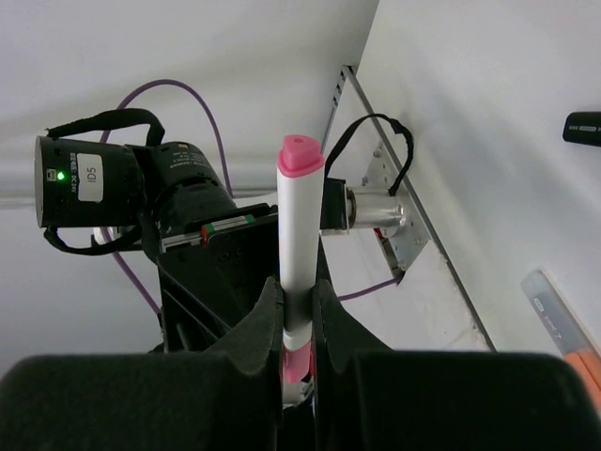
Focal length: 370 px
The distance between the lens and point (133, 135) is 72 cm.
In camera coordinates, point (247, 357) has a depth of 7 cm.
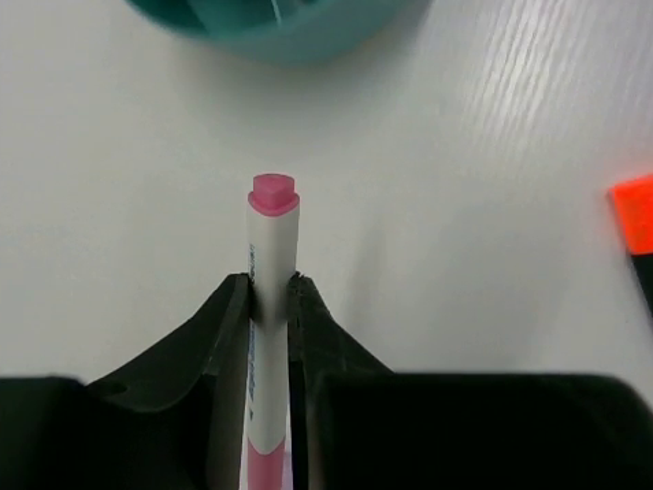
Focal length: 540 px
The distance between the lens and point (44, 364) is 40 cm.
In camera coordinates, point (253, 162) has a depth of 32 cm.
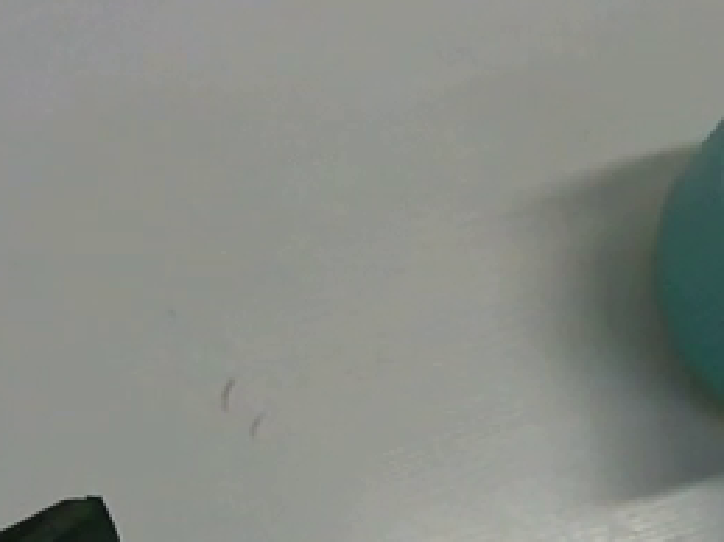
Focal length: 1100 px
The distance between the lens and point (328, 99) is 48 cm.
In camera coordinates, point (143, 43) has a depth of 48 cm.
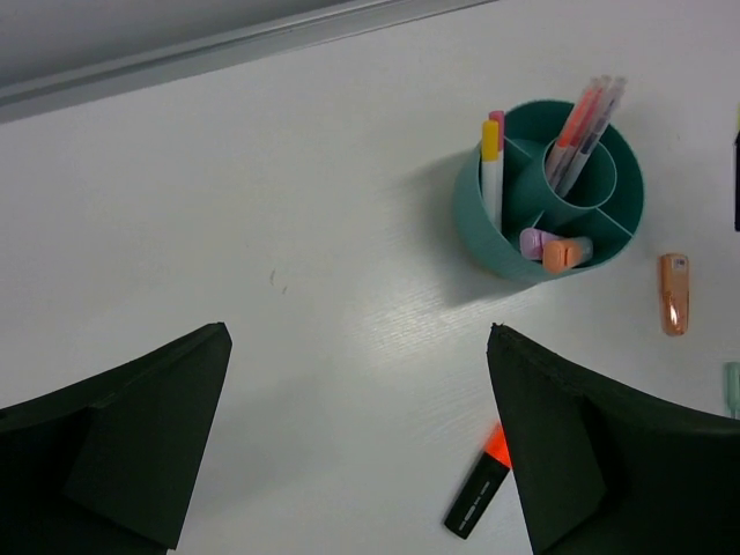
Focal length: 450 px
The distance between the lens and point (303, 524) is 38 cm.
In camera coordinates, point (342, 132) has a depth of 45 cm.
